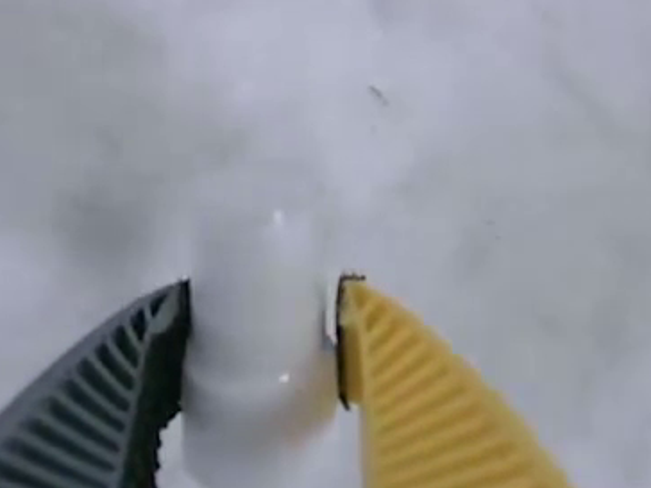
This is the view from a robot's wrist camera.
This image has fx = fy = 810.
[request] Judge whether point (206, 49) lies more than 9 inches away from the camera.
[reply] no
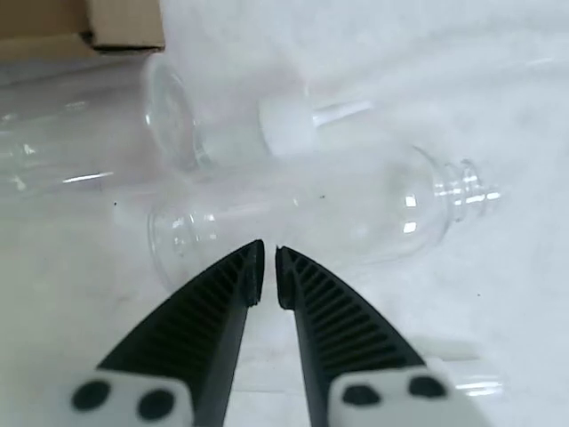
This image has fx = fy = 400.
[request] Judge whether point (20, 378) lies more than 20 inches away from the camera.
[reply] no
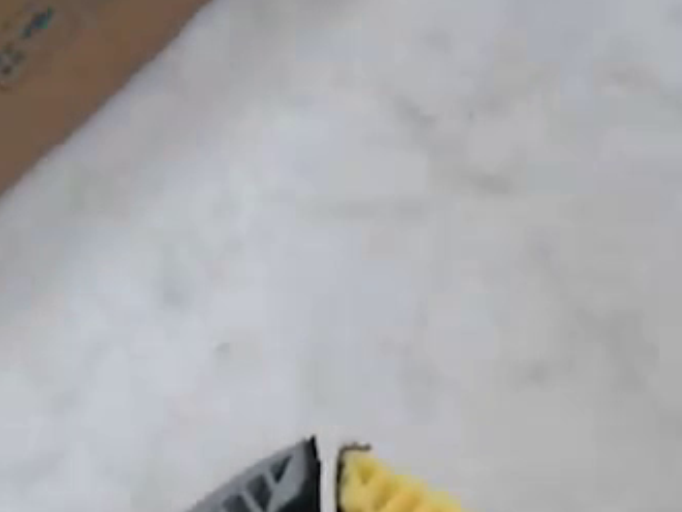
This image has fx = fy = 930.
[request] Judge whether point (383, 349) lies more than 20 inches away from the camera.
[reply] no
